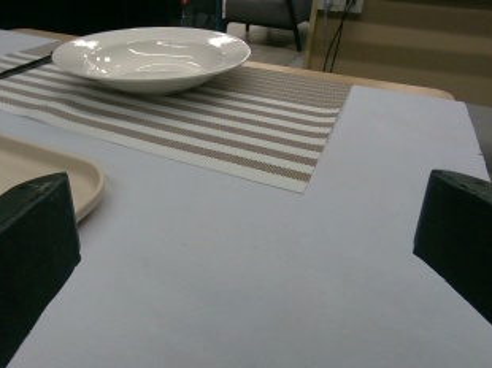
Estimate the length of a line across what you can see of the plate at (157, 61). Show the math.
Real size ≈ 19.2 cm
Opposite edges: (54, 61), (245, 61)
Size in pixels = 245 − 54 = 191 px
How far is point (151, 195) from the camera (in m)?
0.23
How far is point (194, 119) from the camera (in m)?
0.32
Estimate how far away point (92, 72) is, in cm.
37.6
